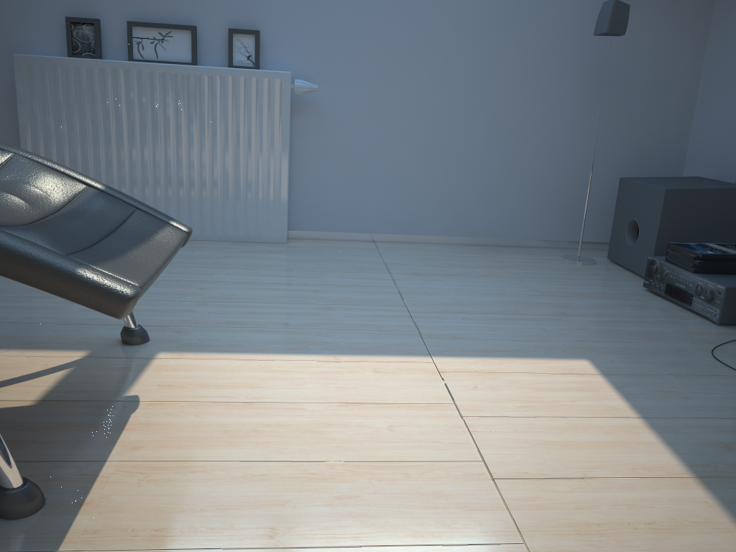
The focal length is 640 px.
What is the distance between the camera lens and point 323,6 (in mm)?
2950

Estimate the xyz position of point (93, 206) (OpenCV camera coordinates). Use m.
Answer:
(-0.62, -0.16, 1.44)

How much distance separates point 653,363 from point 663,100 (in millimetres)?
1899

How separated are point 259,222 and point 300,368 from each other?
151 cm

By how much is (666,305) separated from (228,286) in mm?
1664

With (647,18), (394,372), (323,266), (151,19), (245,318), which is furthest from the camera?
(647,18)

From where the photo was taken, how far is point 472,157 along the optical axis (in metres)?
3.20

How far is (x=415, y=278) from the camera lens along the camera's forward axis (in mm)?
2612

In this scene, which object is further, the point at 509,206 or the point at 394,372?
the point at 509,206

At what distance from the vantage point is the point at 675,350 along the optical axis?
6.45 feet

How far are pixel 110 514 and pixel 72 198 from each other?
0.75 meters

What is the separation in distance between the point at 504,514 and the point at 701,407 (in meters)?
0.75

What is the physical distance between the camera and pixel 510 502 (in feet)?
3.78

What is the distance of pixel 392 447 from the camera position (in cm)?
131

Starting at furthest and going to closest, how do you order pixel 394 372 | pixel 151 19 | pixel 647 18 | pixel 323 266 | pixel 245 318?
pixel 647 18
pixel 151 19
pixel 323 266
pixel 245 318
pixel 394 372

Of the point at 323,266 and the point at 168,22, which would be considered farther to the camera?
the point at 168,22

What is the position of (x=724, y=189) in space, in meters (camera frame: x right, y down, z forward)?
(1.51, -0.37, 2.70)

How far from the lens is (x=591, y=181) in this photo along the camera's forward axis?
330 centimetres

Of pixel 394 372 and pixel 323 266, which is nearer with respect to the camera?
pixel 394 372

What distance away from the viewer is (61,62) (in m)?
2.79

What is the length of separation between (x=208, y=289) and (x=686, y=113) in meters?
2.55

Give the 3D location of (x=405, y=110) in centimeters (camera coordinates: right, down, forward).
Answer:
(18, -81, 311)

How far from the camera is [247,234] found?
3.07 m
